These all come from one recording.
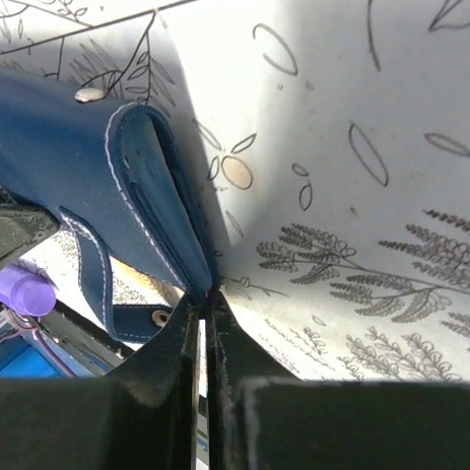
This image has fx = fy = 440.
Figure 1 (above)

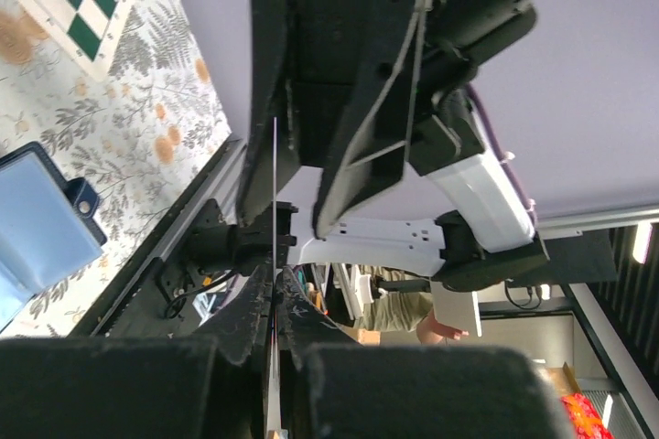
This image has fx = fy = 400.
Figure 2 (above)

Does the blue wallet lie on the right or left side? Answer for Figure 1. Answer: left
